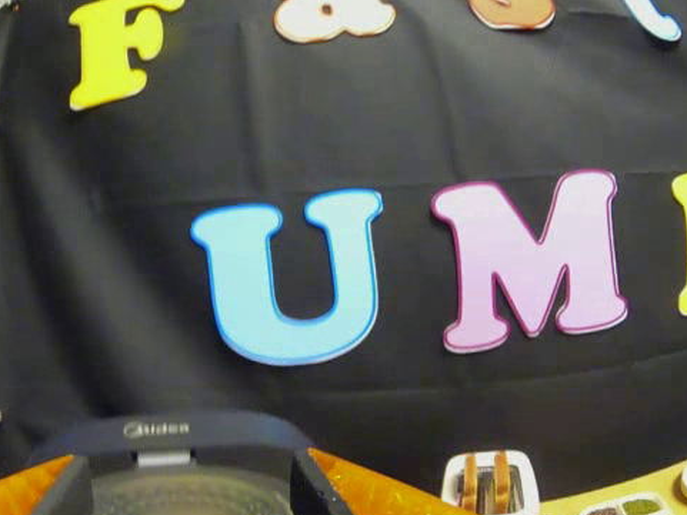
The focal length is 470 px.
**Question:** Of the spot at pixel (87, 4) and the toaster near (489, 485), which one is farther from the camera?
**Answer:** spot at pixel (87, 4)

**Question:** For the spot at pixel (0, 447) and the spot at pixel (0, 92), which is farther from the camera?
**Answer:** spot at pixel (0, 92)

**Question:** Distance, the spot at pixel (417, 347) to the toaster near (489, 485)? Measure in centimeters. Leave out the unit.
**Answer:** 30.6

**Question:** Length of the straight line joining the spot at pixel (227, 96) and the spot at pixel (363, 274)? Measure in centimeters. Leave out the unit.
**Answer:** 45.6

**Question:** how far is it the spot at pixel (529, 417) to the spot at pixel (0, 447)
Measure in centimeters. Leave out the unit.
**Answer:** 103.9

**Question:** How far is the spot at pixel (529, 417) from where the picture was taken? Measure in centimeters. Leave out the unit.
**Answer:** 72.4

**Question:** What is the distance between the camera and the spot at pixel (227, 96)? Measure in centimeters. Leave out the unit.
**Answer:** 80.5

**Question:** So how far is the spot at pixel (0, 92) from the spot at pixel (87, 4)? Measure in centimeters. Leave out the unit.
**Answer:** 33.5

